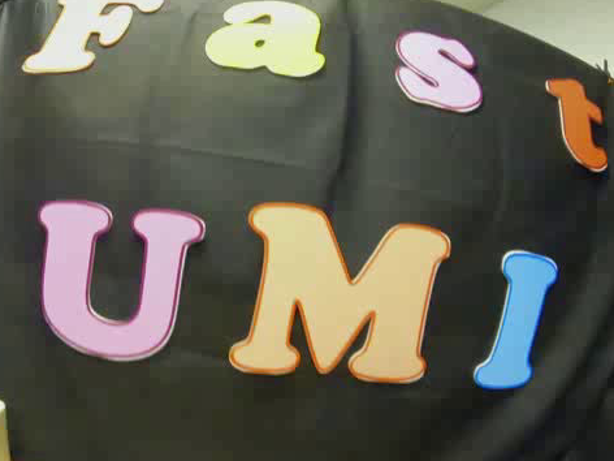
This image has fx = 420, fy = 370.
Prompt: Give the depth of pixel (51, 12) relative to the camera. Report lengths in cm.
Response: 80.5 cm

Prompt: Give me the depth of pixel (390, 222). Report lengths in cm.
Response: 80.3 cm

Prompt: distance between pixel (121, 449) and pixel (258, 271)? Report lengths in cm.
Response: 46.5 cm

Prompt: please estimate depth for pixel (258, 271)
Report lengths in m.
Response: 0.738 m

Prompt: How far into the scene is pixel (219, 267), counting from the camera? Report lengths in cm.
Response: 72.3 cm

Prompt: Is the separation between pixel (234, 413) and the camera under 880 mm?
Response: yes

